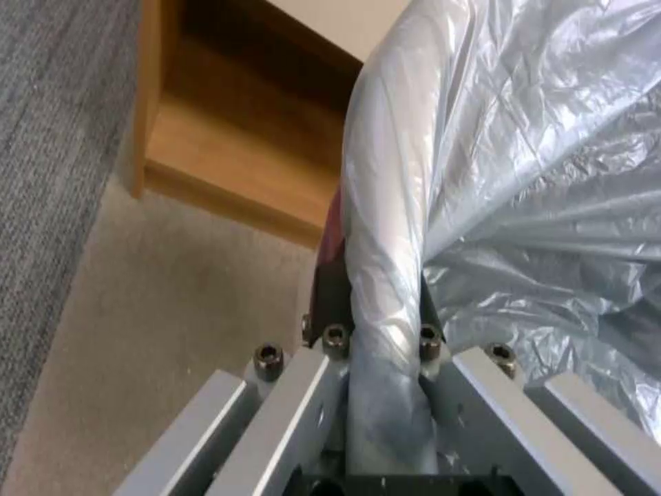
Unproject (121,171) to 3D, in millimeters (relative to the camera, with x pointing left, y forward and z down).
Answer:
(285, 454, -77)

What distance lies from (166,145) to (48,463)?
11.04 inches

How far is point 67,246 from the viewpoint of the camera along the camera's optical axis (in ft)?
1.29

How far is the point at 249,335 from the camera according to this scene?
1.516 feet

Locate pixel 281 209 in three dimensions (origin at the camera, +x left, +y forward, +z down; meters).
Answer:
(0.071, 0.482, -0.042)

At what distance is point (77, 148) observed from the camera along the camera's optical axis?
43.7 cm

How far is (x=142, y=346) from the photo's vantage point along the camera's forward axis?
39.5 cm

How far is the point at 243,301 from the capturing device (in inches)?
18.70

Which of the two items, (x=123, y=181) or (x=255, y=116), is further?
(x=255, y=116)

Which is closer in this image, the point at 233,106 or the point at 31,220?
the point at 31,220

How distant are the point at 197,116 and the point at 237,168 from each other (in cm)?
7.7

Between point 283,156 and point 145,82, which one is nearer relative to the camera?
point 145,82

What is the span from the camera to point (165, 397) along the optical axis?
38.8 cm

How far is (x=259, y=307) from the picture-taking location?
48.4 cm

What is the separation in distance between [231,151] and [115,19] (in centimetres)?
27.5

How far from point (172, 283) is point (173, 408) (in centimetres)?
11.8

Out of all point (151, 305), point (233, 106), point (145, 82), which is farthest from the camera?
point (233, 106)

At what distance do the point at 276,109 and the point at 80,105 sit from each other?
0.893 ft

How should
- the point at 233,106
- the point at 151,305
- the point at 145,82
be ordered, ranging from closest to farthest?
the point at 145,82
the point at 151,305
the point at 233,106

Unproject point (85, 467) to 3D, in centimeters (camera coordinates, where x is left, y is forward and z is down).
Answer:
(24.5, 33.3, 16.5)

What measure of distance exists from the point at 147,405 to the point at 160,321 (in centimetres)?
7.5

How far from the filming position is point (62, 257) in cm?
38.8

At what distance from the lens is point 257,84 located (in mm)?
545
